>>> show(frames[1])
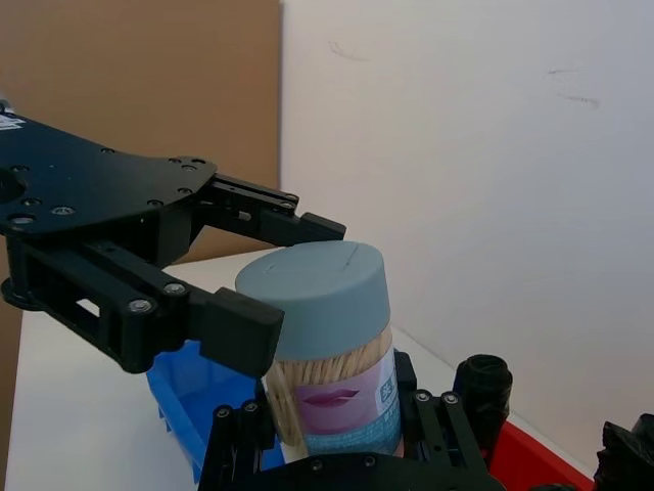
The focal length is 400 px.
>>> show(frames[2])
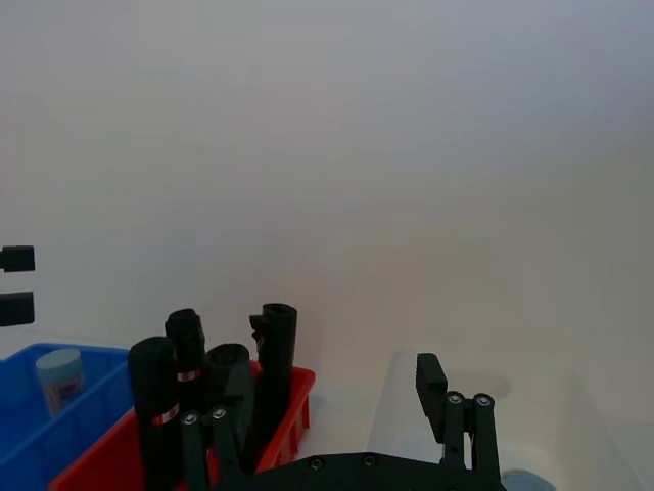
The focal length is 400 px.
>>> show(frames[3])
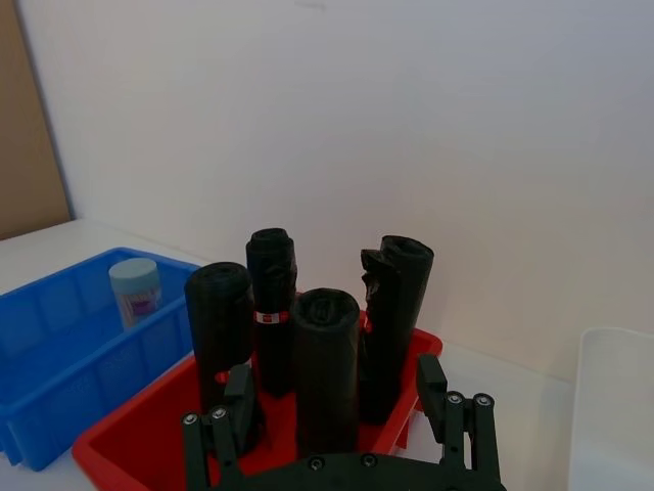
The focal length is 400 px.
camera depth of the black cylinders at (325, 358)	22.6 centimetres.
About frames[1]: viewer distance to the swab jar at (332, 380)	11.3 centimetres.
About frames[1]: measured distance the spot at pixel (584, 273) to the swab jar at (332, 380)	37.5 centimetres.
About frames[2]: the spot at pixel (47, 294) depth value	76.4 centimetres.
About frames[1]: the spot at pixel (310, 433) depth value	12.2 centimetres.
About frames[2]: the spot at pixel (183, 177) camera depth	61.1 centimetres.
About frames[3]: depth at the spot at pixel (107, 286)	51.9 centimetres.
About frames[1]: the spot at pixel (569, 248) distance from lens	39.9 centimetres.
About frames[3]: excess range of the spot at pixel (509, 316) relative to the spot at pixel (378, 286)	11.2 centimetres.
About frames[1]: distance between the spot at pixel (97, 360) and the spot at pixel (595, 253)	60.6 centimetres.
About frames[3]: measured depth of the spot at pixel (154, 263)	46.5 centimetres.
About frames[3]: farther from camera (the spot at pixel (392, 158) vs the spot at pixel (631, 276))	The spot at pixel (392, 158).
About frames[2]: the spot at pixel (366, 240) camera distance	55.7 centimetres.
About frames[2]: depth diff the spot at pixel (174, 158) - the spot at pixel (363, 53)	11.6 centimetres.
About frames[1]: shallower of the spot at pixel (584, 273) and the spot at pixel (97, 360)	The spot at pixel (584, 273).
